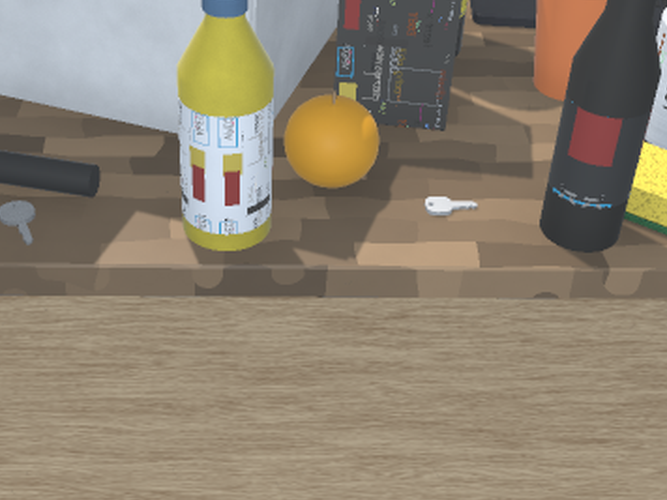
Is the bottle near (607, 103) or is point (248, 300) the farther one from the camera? point (248, 300)
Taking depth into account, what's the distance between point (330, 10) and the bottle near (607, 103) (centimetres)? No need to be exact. 37
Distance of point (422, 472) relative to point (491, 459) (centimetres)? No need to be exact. 10
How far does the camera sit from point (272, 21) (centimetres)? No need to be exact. 93
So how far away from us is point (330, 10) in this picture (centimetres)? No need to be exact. 109
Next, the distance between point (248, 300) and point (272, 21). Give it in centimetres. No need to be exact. 94
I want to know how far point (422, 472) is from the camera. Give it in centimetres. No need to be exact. 157
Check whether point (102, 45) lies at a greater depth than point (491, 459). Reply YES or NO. NO
